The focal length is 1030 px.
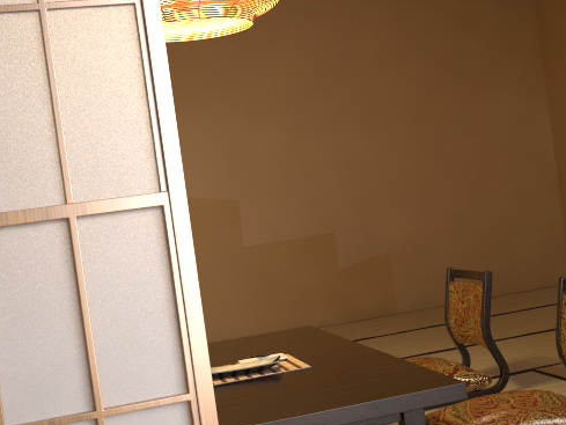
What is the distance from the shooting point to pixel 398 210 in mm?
7829

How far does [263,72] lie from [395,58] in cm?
104

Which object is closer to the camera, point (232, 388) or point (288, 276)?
point (232, 388)

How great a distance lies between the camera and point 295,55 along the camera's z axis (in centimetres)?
768

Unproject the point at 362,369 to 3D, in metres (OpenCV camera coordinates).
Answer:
(0.28, 0.54, 3.54)

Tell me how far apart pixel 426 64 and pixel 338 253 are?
5.32 ft

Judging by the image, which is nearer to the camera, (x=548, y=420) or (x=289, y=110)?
(x=548, y=420)

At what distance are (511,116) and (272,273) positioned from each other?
7.50 feet

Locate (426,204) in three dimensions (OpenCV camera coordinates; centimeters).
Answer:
(111, -6, 788)

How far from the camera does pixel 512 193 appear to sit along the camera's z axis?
803cm

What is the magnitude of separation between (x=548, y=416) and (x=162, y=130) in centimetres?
224

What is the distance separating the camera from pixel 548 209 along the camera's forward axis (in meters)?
8.10

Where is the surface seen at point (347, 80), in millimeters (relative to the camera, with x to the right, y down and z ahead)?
(492, -1000, 7764)

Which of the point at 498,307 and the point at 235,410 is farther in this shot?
the point at 498,307

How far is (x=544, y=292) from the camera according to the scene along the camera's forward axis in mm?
7780

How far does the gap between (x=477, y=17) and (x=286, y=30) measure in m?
1.55

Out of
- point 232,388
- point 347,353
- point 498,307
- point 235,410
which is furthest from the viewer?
point 498,307

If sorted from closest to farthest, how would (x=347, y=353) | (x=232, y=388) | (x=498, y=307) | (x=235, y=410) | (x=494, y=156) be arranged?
(x=235, y=410)
(x=232, y=388)
(x=347, y=353)
(x=498, y=307)
(x=494, y=156)

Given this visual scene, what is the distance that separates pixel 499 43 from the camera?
8029mm

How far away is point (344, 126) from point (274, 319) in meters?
1.53

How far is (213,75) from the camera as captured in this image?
24.8ft

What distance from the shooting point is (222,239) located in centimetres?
754

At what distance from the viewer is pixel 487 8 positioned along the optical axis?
802 cm
